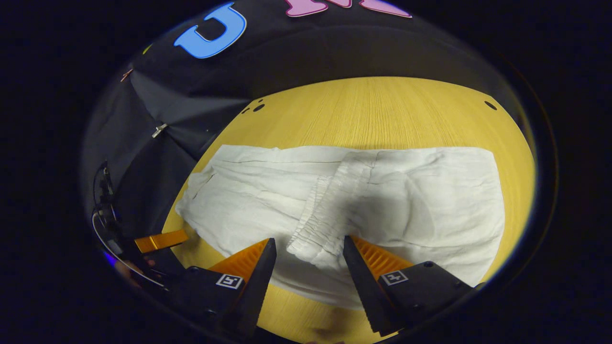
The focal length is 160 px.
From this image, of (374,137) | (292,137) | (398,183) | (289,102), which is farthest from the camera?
(289,102)

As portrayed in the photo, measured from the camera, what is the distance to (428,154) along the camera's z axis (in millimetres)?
163

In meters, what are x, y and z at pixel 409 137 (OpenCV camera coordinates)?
(0.172, -0.073, 0.209)

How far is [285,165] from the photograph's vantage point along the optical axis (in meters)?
0.270

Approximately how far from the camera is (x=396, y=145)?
21.2cm

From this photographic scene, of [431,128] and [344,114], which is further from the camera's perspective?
[344,114]

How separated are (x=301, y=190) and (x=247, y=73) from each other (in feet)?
2.145

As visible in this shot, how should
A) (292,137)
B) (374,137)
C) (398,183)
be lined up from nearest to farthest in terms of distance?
(398,183), (374,137), (292,137)

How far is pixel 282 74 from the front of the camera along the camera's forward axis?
0.496 meters

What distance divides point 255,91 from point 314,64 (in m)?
0.354

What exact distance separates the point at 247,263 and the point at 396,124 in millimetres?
320

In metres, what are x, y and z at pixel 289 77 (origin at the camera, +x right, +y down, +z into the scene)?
(-0.072, -0.460, 0.509)

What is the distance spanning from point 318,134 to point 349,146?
85 millimetres

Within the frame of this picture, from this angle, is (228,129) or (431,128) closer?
(431,128)

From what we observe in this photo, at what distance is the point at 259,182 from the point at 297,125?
19.0 centimetres

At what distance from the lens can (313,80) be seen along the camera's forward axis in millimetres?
504

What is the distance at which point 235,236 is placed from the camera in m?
0.224

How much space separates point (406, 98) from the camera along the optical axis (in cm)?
27.5

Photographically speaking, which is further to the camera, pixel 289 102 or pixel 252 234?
pixel 289 102

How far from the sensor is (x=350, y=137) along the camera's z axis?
0.873ft

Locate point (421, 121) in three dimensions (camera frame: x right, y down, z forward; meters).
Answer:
(0.220, -0.119, 0.217)

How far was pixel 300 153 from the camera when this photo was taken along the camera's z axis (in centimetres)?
27.0

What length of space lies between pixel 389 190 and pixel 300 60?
1.856ft
